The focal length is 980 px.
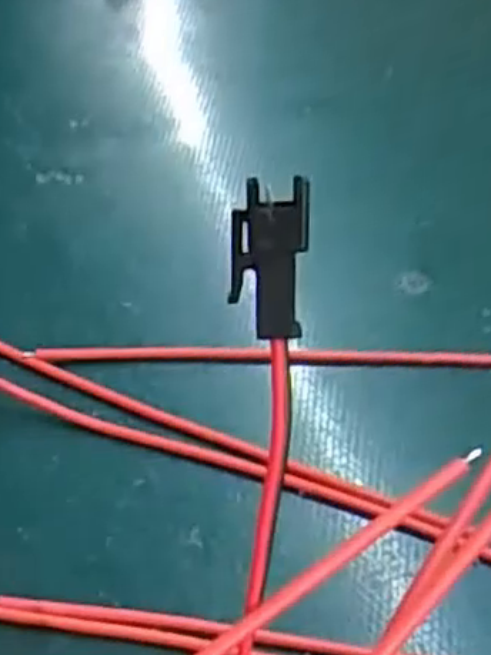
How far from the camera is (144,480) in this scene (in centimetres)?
20.6

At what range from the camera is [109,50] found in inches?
12.44

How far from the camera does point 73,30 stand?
0.324 m

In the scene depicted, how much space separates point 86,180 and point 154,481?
101mm

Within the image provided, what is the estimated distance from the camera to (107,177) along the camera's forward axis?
271 millimetres

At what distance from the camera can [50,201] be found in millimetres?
266

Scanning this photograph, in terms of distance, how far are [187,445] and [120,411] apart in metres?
0.018

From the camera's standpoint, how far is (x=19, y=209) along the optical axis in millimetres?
263

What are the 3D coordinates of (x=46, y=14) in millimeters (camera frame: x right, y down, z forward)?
(-67, -104, 325)

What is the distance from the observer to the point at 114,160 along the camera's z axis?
10.86 inches

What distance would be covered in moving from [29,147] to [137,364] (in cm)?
8.6

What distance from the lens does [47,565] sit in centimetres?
19.1

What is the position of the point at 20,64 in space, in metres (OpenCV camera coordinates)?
(-0.071, -0.082, 0.305)

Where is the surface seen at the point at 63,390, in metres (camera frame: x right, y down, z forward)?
(-0.042, 0.014, 0.221)

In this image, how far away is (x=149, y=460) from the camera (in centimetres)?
21.0

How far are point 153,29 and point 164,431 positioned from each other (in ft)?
0.540
